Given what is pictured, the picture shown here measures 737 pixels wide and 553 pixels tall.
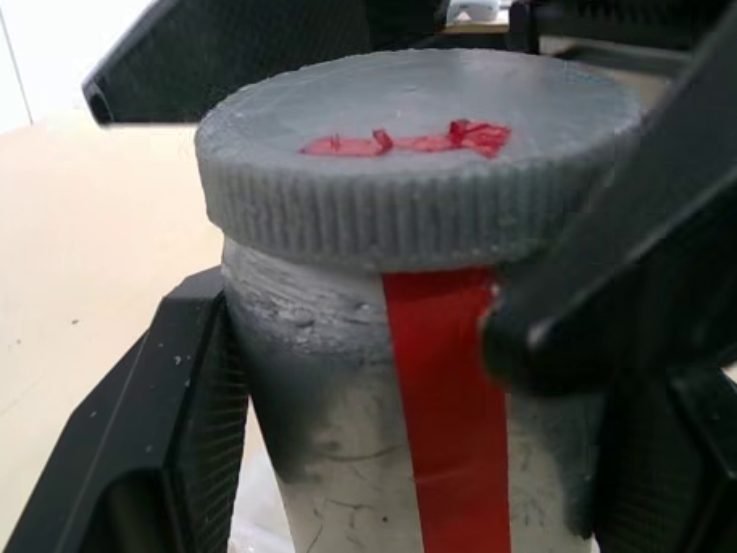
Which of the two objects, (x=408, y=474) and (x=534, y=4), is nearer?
(x=408, y=474)

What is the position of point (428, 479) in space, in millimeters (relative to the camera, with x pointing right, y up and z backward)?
(6, -21, -68)

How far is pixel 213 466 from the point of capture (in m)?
0.072

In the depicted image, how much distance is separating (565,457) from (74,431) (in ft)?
0.169

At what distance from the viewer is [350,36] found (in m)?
0.103

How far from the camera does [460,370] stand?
61mm

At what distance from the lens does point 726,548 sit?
62 millimetres

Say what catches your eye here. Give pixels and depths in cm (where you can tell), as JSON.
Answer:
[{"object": "jar", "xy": [403, 481], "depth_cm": 6.8}, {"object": "lid", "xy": [413, 184]}]

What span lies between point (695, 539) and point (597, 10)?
0.086 m

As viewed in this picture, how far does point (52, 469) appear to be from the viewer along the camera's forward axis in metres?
0.061

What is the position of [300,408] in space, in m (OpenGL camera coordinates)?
(-0.007, -0.014, -0.070)

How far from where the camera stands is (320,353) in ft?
0.212

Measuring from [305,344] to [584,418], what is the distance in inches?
1.27

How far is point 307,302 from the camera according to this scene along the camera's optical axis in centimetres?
6.3

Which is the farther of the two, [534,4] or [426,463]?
[534,4]

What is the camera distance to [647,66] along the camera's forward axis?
4.14 inches
